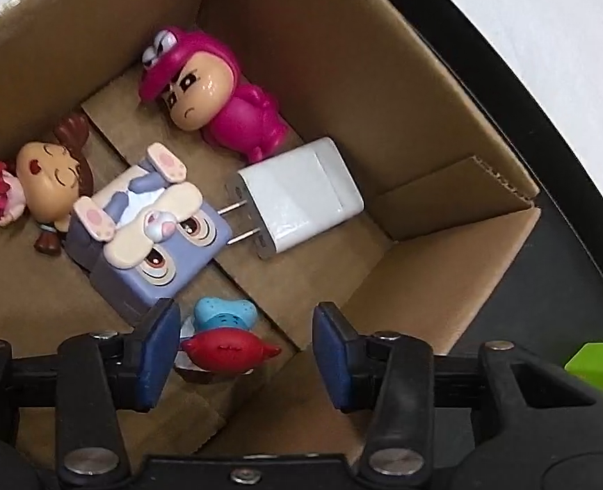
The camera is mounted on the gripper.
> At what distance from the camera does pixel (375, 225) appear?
24.9 cm
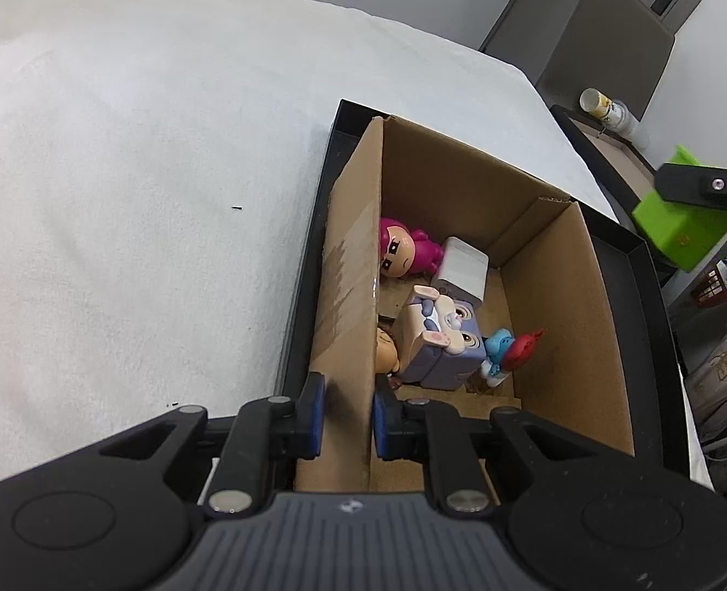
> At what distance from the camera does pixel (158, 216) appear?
24.5 cm
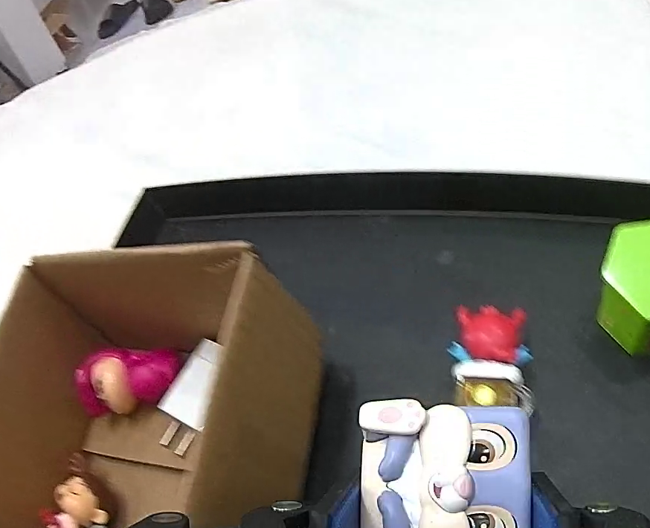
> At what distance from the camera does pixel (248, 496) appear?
20.1 cm
